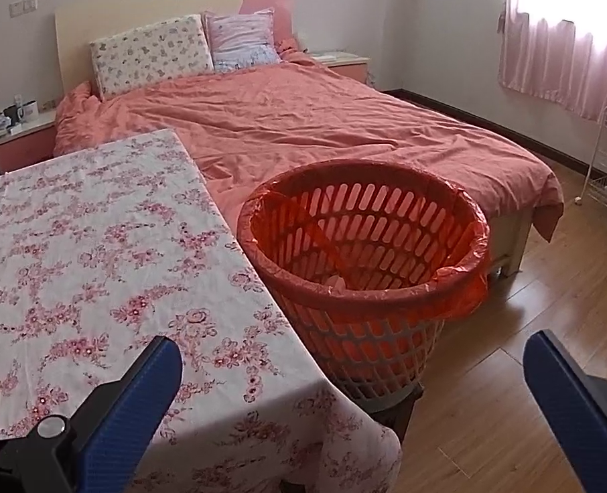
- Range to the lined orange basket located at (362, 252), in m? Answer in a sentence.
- The camera is separated from the lined orange basket located at (362, 252) by 0.61 m.
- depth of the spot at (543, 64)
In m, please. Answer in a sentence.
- The spot at (543, 64) lies at roughly 2.00 m from the camera.
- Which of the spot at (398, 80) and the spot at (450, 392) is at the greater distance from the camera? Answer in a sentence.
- From the camera's viewpoint, the farther of the spot at (398, 80) and the spot at (450, 392) is the spot at (398, 80).
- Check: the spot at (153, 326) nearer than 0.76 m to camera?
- Yes.
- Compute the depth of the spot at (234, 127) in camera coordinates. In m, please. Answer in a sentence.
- From the lens, the spot at (234, 127) is about 1.43 m away.
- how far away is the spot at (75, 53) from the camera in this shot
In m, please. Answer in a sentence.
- From the viewpoint of this photo, the spot at (75, 53) is 1.87 m away.
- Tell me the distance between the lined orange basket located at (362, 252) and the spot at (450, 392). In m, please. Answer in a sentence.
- The lined orange basket located at (362, 252) and the spot at (450, 392) are 0.64 m apart.
